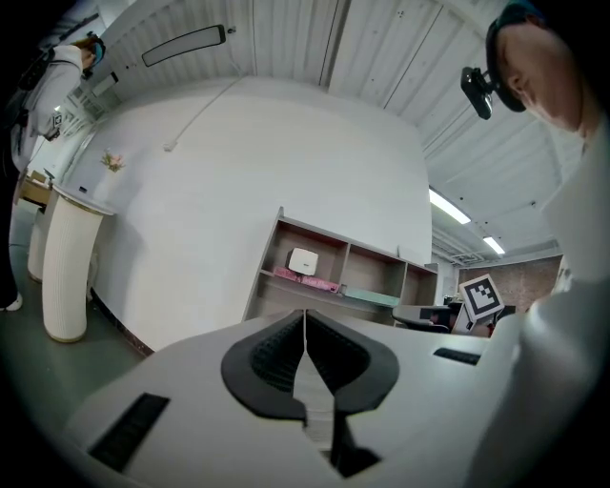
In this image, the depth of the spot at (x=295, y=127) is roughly 84.3 centimeters.
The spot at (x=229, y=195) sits 68.7 centimeters from the camera.
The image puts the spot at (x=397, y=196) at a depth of 82.1 centimeters.
